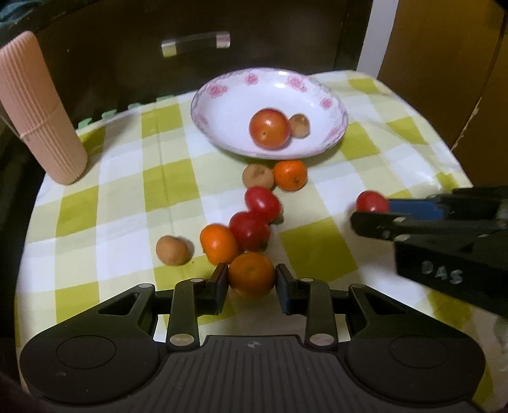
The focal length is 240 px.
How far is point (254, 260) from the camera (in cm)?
14.5
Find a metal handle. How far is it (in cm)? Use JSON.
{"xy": [175, 46], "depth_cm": 24.2}
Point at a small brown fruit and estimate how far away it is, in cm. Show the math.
Location: (256, 174)
Endpoints: (242, 174), (273, 177)
Apparent size = sqrt((273 - 242)^2 + (177 - 174)^2) = 31 px
True size ≈ 2.9 cm
Depth = focal length * true size / apparent size = 240 * 2.9 / 31 = 22.5 cm
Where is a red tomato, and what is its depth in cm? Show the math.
Location: (251, 231)
Endpoints: (241, 212), (261, 250)
Apparent size = sqrt((261 - 241)^2 + (250 - 212)^2) = 43 px
True size ≈ 3.5 cm
Depth = focal length * true size / apparent size = 240 * 3.5 / 43 = 19.5 cm
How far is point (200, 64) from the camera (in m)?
0.29
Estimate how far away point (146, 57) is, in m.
0.25
